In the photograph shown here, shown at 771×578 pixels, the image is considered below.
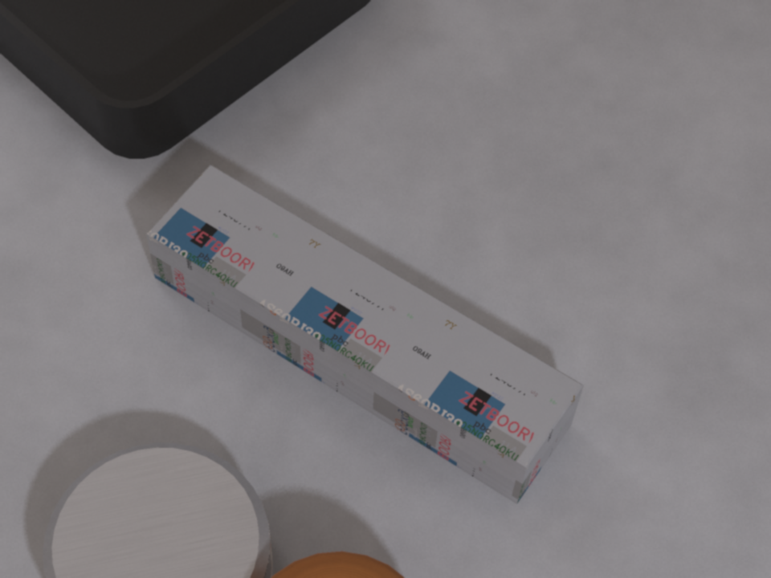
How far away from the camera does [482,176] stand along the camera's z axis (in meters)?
0.70

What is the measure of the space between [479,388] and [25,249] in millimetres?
217

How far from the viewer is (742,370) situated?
647mm

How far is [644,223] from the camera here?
68.5cm

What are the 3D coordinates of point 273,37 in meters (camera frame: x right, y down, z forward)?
(-0.052, -0.118, 0.703)

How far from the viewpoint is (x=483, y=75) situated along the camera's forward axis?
727 mm

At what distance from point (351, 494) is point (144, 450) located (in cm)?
8.8

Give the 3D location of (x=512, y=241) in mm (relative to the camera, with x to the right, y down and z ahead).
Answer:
(57, -22, 678)

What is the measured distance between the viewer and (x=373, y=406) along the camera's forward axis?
623 millimetres

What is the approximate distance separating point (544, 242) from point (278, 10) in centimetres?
16.3

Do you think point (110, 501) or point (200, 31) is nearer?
point (110, 501)

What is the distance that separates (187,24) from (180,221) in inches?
5.62

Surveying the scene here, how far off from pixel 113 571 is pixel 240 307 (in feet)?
0.42

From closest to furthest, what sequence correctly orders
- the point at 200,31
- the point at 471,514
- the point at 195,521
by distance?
the point at 195,521
the point at 471,514
the point at 200,31

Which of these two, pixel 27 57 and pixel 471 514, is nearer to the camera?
pixel 471 514

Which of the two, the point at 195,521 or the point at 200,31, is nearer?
the point at 195,521

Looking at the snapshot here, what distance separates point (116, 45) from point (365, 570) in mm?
317

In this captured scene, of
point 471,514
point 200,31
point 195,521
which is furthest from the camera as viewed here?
point 200,31

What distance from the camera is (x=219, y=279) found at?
62.1cm

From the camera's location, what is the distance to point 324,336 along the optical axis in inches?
23.89

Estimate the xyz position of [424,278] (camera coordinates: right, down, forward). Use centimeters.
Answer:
(1.7, -0.4, 66.6)

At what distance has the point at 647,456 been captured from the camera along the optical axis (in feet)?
2.05

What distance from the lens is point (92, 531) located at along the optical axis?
563mm
